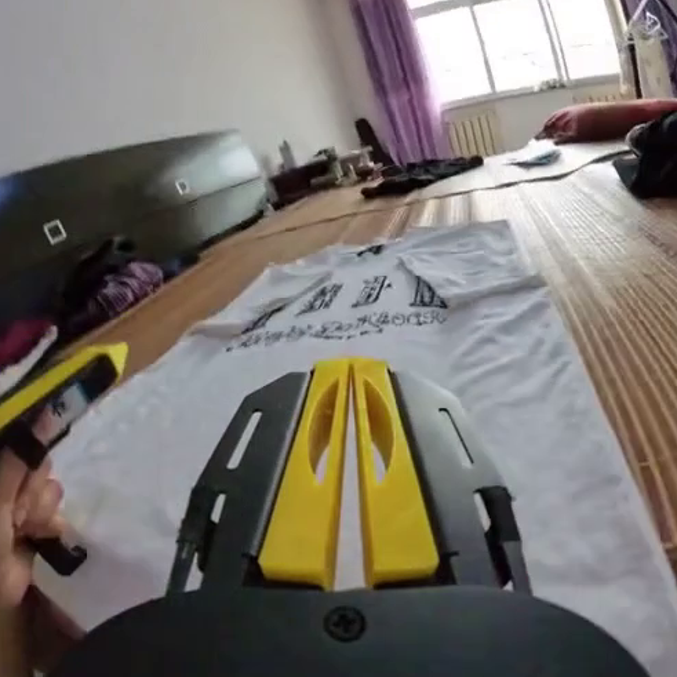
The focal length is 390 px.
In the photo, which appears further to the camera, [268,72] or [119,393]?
[268,72]

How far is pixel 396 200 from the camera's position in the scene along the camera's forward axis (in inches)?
58.86

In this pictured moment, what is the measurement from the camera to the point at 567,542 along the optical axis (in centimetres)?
22.0

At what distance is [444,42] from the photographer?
14.015ft

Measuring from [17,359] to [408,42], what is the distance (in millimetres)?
5577

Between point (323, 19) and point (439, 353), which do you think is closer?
point (439, 353)

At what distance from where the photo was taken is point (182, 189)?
2227 millimetres

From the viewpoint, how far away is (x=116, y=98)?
74.18 inches

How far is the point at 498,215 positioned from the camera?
91.9 cm

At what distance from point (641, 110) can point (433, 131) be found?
12.823 feet

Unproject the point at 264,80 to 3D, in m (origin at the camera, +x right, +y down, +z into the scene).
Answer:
(-0.735, -2.487, 3.242)

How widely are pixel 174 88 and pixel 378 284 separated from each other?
259.6cm

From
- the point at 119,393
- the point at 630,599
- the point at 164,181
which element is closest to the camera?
the point at 630,599

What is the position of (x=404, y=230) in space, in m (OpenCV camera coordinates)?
(0.183, -0.295, 1.039)

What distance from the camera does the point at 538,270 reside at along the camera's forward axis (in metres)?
0.582

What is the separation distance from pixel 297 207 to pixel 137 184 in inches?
39.07

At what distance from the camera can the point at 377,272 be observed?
2.637ft

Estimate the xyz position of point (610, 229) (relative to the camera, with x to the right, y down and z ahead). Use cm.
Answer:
(53.0, -20.5, 63.2)

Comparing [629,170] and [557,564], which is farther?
[629,170]

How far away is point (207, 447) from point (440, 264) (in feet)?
1.787

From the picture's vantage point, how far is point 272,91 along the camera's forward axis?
3.368 metres

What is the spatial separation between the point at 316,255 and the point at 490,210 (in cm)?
49.8

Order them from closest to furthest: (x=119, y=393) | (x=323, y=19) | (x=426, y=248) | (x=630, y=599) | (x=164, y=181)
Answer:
(x=630, y=599)
(x=119, y=393)
(x=426, y=248)
(x=164, y=181)
(x=323, y=19)
